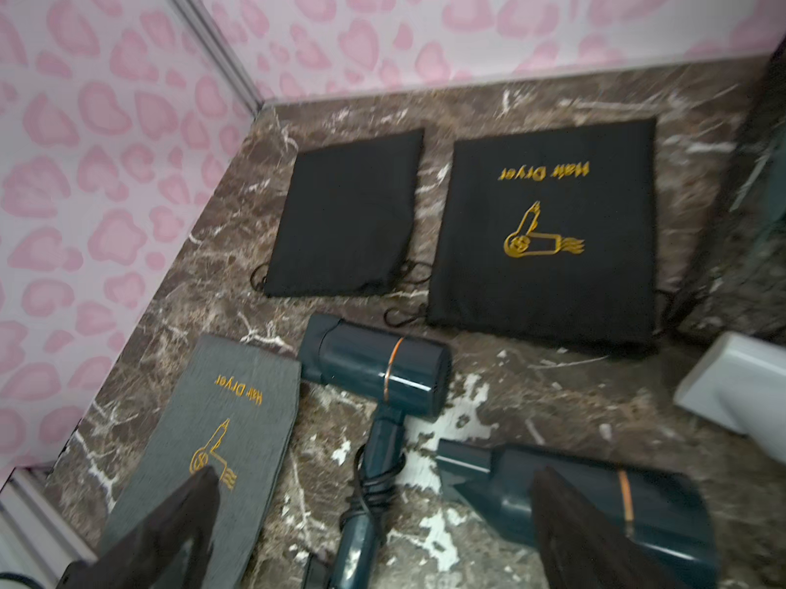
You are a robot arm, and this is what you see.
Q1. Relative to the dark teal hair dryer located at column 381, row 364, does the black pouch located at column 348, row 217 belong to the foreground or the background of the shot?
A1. the background

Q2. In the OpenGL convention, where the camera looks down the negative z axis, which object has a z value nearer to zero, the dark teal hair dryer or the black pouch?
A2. the dark teal hair dryer

